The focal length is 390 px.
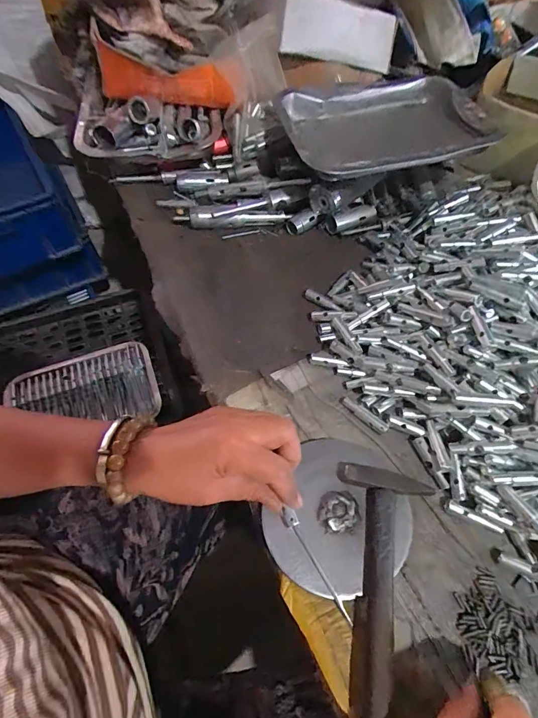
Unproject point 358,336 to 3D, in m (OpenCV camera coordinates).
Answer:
(0.096, -0.023, 0.408)

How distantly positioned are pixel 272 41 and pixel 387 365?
1.397 feet

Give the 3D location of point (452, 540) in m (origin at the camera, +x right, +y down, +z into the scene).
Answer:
(0.161, 0.159, 0.328)

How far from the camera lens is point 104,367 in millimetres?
757

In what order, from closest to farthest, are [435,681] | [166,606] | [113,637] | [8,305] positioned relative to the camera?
[435,681]
[113,637]
[166,606]
[8,305]

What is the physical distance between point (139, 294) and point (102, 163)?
0.36 meters

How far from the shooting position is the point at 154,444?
313mm

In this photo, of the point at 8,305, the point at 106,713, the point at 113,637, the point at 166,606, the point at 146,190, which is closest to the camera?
the point at 106,713

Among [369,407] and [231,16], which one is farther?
[231,16]

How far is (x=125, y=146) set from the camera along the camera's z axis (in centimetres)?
51.7

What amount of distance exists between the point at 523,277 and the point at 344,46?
407mm

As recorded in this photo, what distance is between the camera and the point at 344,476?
0.34m

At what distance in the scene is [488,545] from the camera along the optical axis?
12.88 inches

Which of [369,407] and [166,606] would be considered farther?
[166,606]

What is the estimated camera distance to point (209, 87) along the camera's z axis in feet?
1.62

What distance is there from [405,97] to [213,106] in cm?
26.5

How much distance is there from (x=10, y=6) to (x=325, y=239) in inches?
32.55

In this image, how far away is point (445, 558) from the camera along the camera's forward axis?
0.32 metres

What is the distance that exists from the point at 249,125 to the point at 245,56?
0.08 meters

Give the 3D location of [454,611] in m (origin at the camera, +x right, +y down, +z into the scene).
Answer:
(0.150, 0.202, 0.299)

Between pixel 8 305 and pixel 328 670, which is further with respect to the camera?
pixel 8 305

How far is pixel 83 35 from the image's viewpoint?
0.55 meters

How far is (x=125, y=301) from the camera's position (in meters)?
0.86
